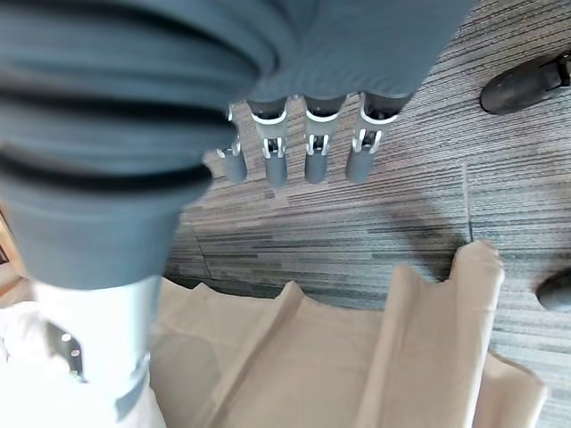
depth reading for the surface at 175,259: 1089 mm
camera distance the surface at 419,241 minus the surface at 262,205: -181 mm
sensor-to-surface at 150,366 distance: 518 mm
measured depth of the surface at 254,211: 811 mm
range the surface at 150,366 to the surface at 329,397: 333 mm
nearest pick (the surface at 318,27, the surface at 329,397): the surface at 318,27
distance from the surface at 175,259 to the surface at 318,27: 1109 mm
